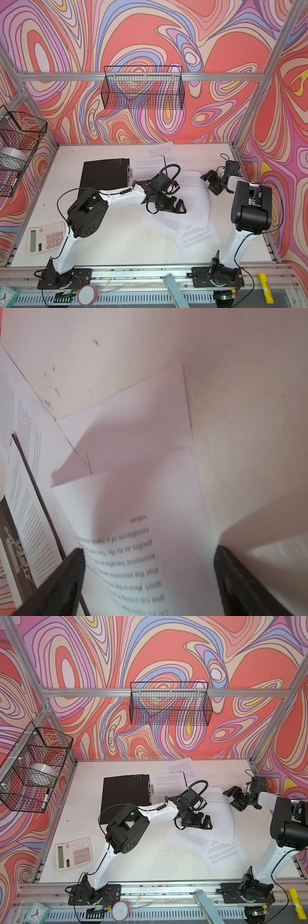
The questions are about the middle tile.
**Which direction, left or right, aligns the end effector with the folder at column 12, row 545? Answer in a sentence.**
From the hand's current position, the folder at column 12, row 545 is to the left.

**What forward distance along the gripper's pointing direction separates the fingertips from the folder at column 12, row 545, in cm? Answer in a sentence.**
The forward distance from the fingertips along the gripper's pointing direction to the folder at column 12, row 545 is 21.0 cm.

